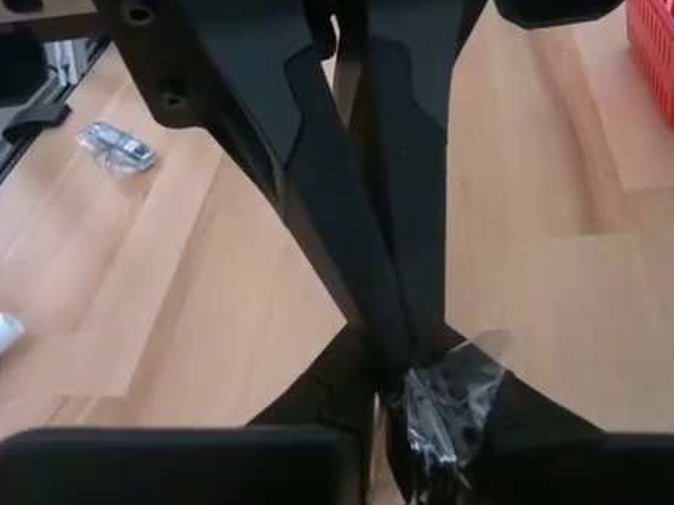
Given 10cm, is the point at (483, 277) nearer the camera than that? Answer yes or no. no
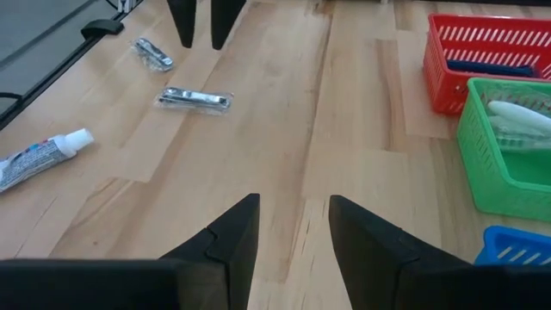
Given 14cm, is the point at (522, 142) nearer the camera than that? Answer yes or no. no
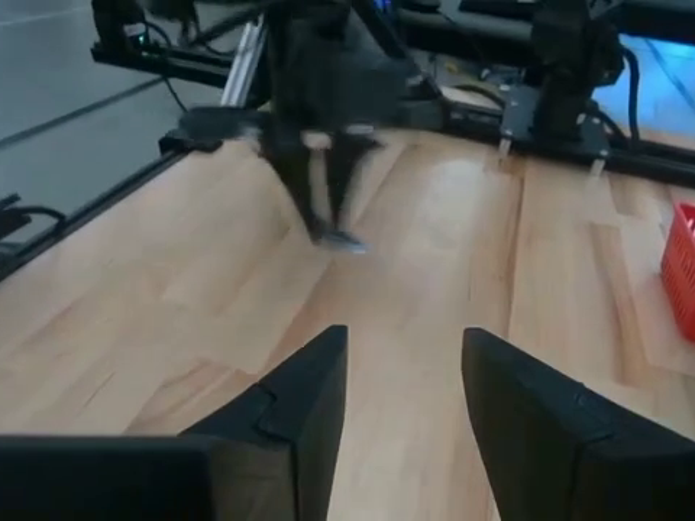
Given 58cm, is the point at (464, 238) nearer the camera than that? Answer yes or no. yes
